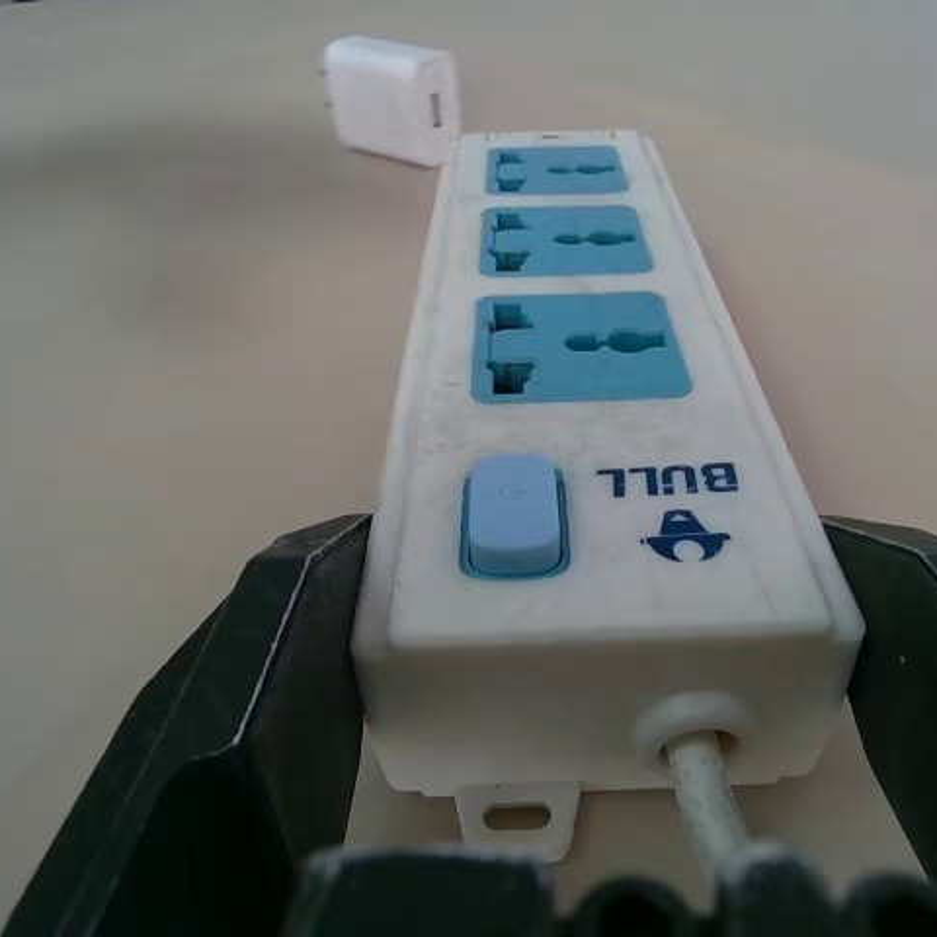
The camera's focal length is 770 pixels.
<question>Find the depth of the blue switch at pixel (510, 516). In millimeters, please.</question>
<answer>84mm</answer>
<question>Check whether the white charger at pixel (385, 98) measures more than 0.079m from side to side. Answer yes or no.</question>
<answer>no</answer>
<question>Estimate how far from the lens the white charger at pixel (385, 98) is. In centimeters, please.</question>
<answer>25.2cm</answer>
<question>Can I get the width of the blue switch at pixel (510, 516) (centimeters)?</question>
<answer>1.1cm</answer>
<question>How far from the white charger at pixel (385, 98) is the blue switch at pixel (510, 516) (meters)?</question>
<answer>0.216m</answer>
